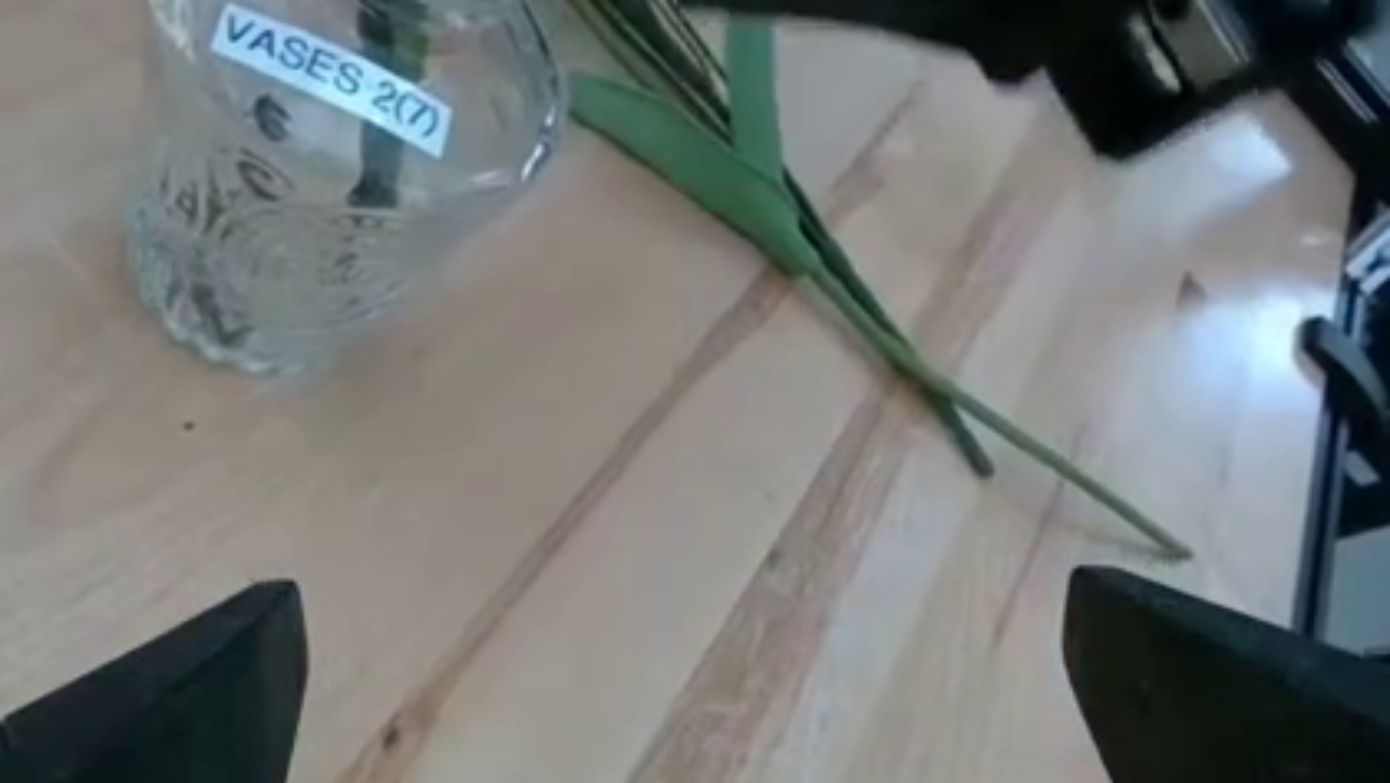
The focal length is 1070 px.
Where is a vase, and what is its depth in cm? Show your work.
Position in the image: (325, 130)
Edge pixels: (160, 92), (558, 127)
Size in pixels = sqrt((558 - 160)^2 + (127 - 92)^2) = 400 px
True size ≈ 6.2 cm
Distance from the camera = focal length * true size / size in pixels = 1070 * 6.2 / 400 = 16.6 cm
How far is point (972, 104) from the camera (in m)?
0.416
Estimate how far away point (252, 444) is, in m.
0.213
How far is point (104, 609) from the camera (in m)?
0.188
